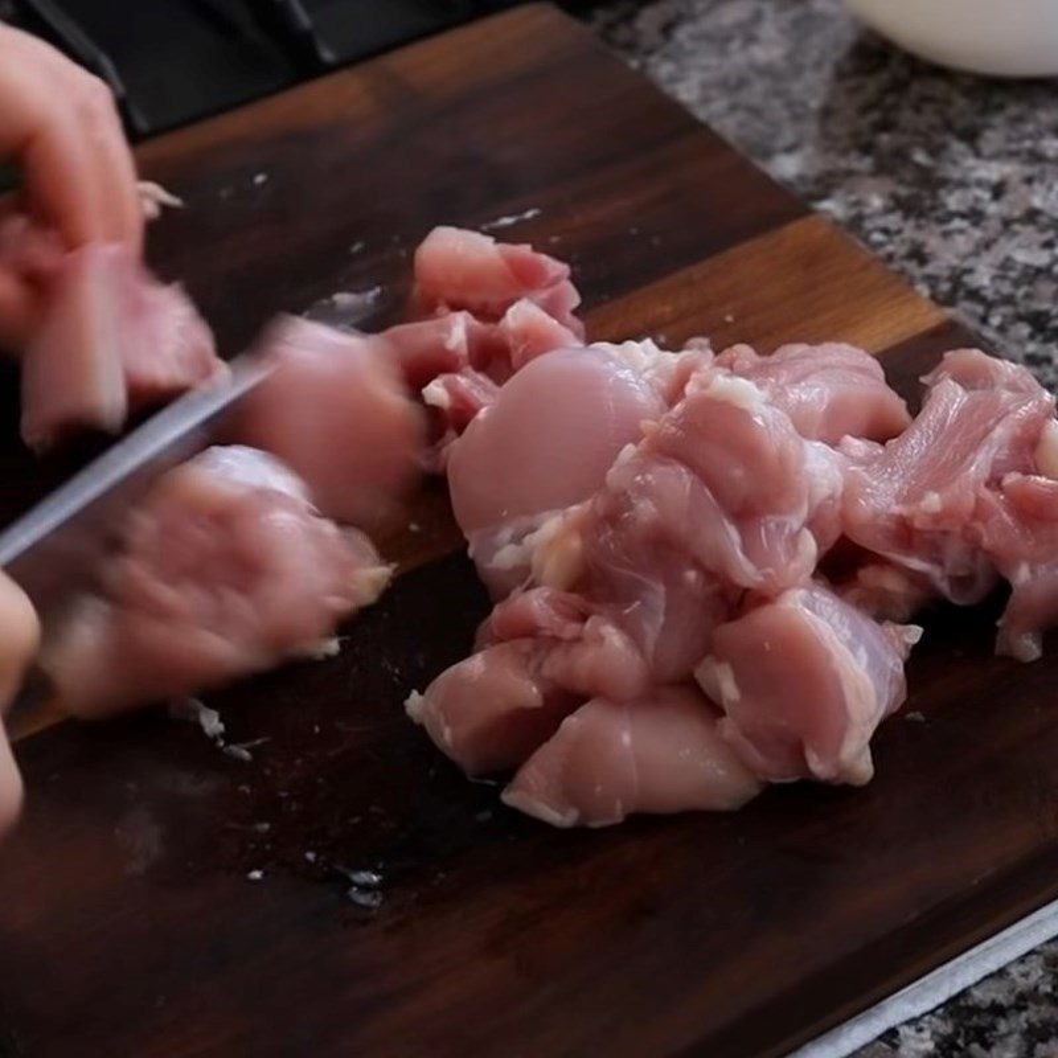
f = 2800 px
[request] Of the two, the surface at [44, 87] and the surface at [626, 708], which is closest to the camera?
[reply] surface at [626, 708]
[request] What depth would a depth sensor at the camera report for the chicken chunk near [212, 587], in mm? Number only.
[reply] 706
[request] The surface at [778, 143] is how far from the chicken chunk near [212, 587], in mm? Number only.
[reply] 289
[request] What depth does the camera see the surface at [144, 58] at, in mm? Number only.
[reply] 914
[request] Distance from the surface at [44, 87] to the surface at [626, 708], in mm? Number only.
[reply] 261
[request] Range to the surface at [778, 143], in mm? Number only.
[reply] 901
